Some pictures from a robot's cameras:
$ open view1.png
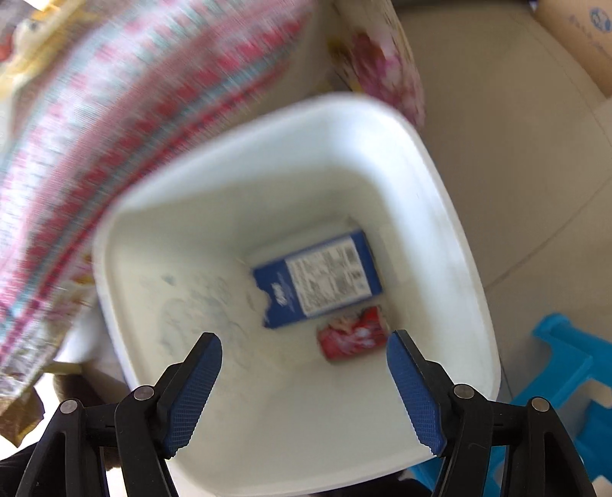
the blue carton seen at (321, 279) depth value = 37.9 centimetres
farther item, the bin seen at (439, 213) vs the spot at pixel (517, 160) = The spot at pixel (517, 160)
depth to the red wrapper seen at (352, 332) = 34.9 centimetres
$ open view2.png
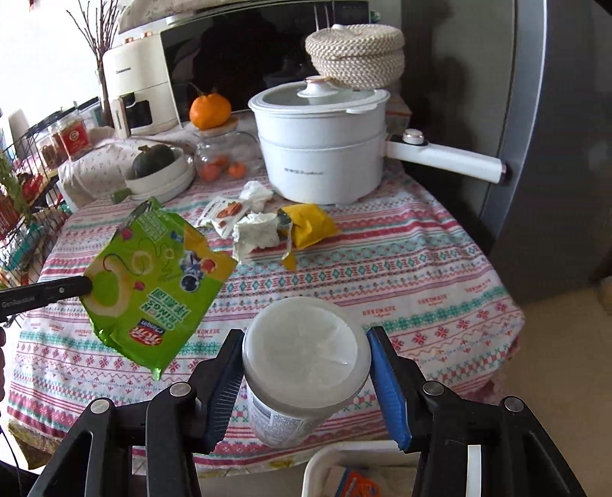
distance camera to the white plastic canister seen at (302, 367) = 8.4 centimetres
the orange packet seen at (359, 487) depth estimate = 31.9 centimetres
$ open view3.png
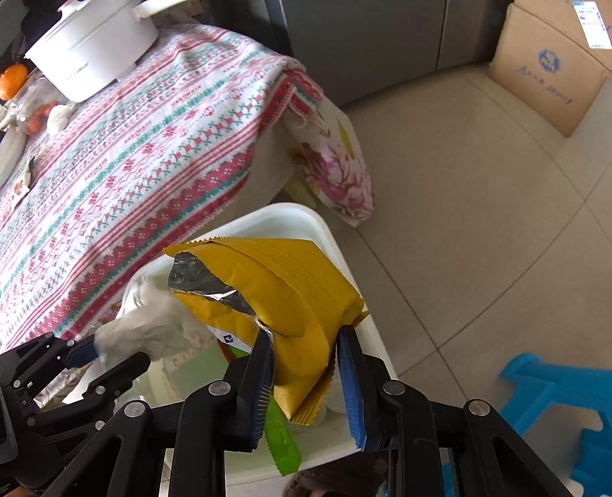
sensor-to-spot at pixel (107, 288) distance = 24.3 centimetres
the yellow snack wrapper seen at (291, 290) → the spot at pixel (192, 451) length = 6.0 centimetres
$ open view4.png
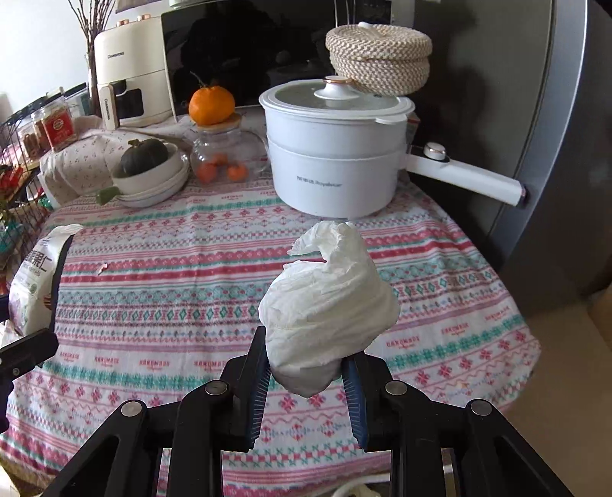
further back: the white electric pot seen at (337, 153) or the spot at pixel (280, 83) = The spot at pixel (280, 83)
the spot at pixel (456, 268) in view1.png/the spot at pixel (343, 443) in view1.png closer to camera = The spot at pixel (456, 268) in view1.png
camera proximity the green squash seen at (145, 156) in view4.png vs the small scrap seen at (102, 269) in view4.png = The small scrap
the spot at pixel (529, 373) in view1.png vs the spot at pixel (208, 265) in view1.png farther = The spot at pixel (529, 373) in view1.png
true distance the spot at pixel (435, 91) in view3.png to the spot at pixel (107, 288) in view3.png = 84.3 centimetres
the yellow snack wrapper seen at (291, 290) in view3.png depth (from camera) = 9.4 centimetres
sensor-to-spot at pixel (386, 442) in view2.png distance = 26.1 centimetres
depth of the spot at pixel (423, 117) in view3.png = 60.5 centimetres
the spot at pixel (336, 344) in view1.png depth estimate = 35.1 centimetres
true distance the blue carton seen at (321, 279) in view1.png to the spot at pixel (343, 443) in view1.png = 23.1 centimetres
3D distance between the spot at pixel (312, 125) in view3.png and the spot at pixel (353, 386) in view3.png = 29.4 centimetres
